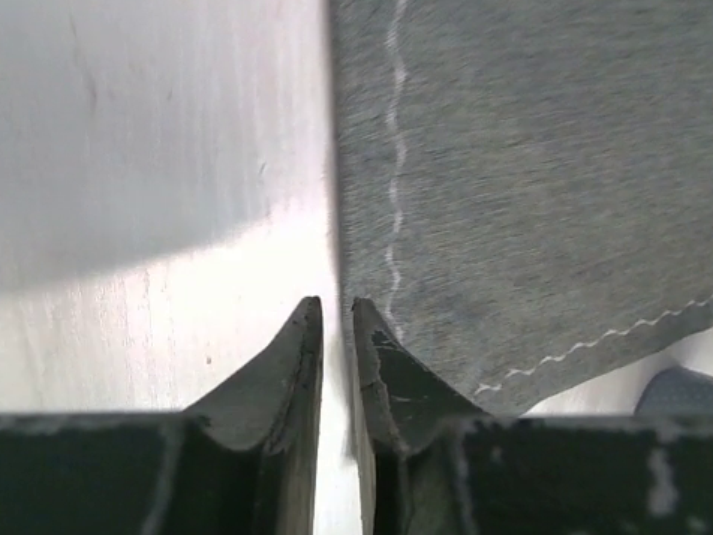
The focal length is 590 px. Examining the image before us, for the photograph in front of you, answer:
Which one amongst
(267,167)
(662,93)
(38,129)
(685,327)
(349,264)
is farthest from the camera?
(685,327)

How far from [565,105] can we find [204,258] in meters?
0.138

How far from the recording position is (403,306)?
0.208 metres

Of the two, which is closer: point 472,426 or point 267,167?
point 472,426

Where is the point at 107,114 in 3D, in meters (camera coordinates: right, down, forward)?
(-0.058, -0.036, 0.132)

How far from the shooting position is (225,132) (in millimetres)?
148

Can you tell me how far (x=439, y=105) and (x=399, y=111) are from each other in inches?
0.60

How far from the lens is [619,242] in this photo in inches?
10.35

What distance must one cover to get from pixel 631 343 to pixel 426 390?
0.834 ft

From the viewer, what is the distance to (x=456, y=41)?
6.78 inches

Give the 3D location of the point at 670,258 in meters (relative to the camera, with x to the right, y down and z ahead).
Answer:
(0.156, -0.005, 0.292)

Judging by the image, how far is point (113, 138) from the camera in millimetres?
135

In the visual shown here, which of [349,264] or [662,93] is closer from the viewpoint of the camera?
[349,264]

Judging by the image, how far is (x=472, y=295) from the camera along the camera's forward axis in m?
0.226

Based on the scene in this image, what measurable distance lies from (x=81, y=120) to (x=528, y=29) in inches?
5.39

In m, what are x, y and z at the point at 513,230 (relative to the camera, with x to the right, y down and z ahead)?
(0.059, -0.014, 0.221)

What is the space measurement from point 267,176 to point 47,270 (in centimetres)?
6.0

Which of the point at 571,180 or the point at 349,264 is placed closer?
the point at 349,264

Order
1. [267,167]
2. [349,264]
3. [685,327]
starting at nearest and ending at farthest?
[267,167]
[349,264]
[685,327]

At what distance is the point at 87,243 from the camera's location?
0.468 ft

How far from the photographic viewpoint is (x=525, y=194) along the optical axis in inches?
8.51

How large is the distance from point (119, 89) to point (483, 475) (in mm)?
128

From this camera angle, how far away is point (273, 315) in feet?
0.595
